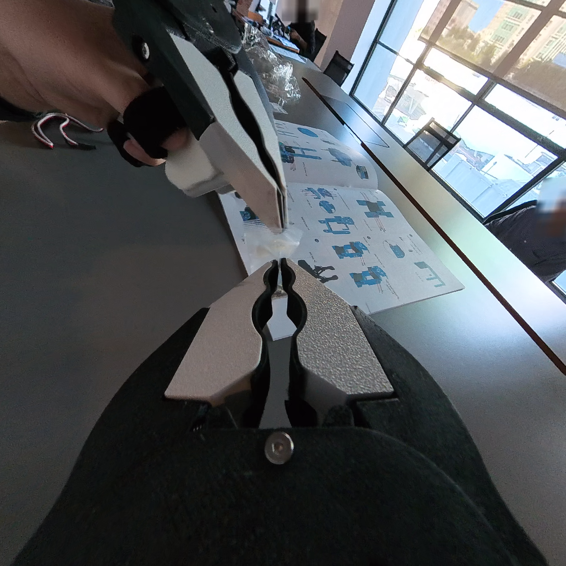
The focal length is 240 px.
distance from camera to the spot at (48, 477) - 10.7 cm.
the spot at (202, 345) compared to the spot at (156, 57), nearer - The spot at (202, 345).
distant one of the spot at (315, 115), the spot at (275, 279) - The spot at (315, 115).
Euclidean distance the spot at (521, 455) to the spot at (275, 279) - 25.2 cm.
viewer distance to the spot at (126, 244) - 18.9 cm.
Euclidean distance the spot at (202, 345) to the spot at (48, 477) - 10.7 cm.
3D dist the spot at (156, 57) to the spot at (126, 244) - 13.0 cm.
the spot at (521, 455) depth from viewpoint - 19.3 cm.
